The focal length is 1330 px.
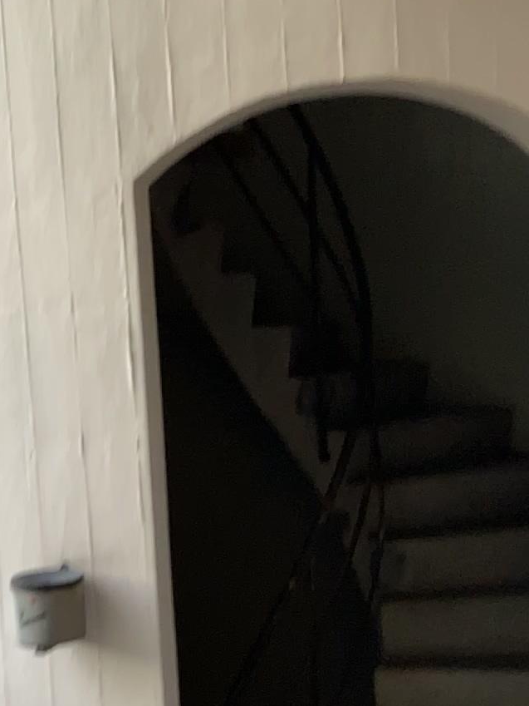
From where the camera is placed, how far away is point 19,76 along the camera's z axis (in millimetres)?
2949

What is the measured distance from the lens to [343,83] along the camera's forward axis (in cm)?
288

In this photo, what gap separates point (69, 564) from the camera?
295 centimetres

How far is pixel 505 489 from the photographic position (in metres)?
4.68

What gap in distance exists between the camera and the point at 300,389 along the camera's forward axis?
461 cm

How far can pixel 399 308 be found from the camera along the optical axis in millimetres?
4689
